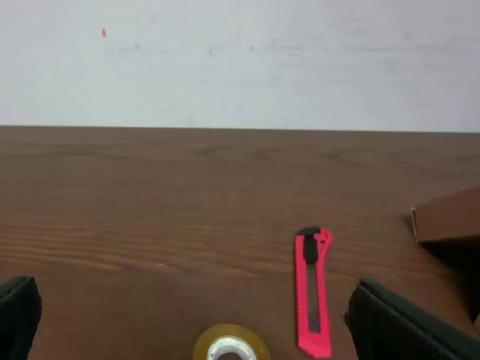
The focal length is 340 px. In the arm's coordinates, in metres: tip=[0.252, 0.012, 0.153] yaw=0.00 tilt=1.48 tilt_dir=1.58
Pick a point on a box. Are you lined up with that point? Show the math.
Box: pixel (466, 223)
Where the gripper would land if it went straight down: below the picture
Offset right in the picture ~ 0.230 m
Offset up in the picture ~ 0.157 m
Picture right, in the arm's axes = (cos(yaw), sin(yaw)) = (cos(0.00), sin(0.00)) = (1.000, 0.000)
Picture up, in the arm's axes = (-sin(yaw), cos(yaw)) = (0.000, 1.000)
Move = offset right * picture right + offset up * picture up = 0.230 * (1.000, 0.000) + 0.157 * (0.000, 1.000) = (0.230, 0.157) m
New position = tip + move = (0.252, 0.012) + (0.230, 0.157) = (0.482, 0.169) m
Length of the move = sqrt(0.230**2 + 0.157**2) = 0.278 m
Lined up (within 0.02 m)? 0.278 >= 0.02, so no
